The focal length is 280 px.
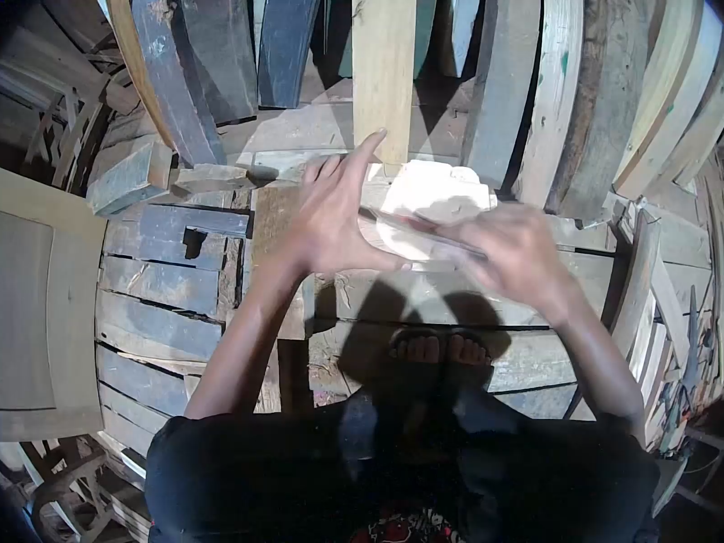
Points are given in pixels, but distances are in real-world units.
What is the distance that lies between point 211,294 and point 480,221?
1.908ft

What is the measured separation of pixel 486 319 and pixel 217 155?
2.296ft

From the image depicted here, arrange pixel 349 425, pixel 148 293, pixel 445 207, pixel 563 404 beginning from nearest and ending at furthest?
pixel 349 425 → pixel 445 207 → pixel 563 404 → pixel 148 293

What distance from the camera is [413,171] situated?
33.7 cm

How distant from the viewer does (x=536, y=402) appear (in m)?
0.514

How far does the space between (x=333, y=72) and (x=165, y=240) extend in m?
0.573

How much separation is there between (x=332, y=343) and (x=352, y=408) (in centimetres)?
28.0

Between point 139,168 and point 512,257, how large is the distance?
0.694m

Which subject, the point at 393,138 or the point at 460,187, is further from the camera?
the point at 393,138

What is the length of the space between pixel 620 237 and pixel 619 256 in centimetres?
5.7

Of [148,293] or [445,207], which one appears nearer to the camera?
[445,207]

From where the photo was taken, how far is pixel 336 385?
1.778ft

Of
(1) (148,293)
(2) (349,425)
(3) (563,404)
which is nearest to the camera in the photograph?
(2) (349,425)

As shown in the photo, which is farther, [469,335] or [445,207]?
[469,335]

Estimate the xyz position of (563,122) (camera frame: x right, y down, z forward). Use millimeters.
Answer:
(372, -277, 358)

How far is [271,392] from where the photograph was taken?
476 millimetres

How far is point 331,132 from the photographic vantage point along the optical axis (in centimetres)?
57.3

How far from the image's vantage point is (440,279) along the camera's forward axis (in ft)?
1.805

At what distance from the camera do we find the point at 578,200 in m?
0.446

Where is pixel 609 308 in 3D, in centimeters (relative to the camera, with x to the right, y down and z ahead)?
(65.2, 10.0, 51.3)

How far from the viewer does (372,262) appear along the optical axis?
307 mm

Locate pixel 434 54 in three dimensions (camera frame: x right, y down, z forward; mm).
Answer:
(182, -559, 537)

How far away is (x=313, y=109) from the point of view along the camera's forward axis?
0.577m
